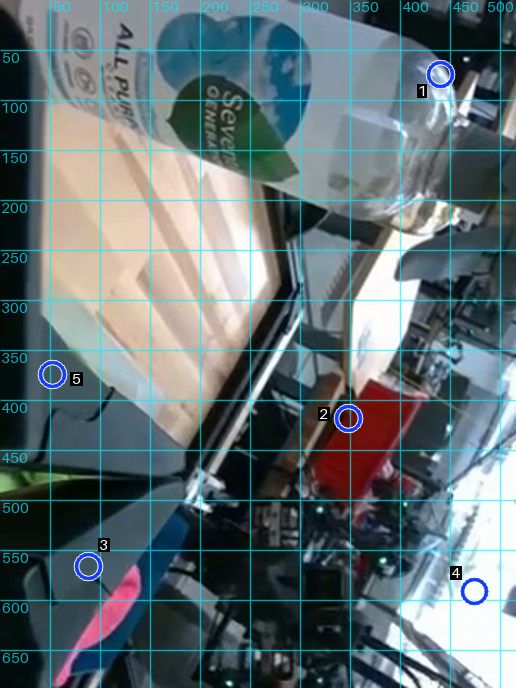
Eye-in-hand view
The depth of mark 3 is 0.07 meters.
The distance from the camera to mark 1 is 0.24 meters.
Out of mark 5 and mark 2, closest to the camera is mark 5.
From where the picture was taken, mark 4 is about 4.80 meters away.
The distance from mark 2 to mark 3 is 2.10 meters.
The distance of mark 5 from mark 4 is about 5.55 meters.
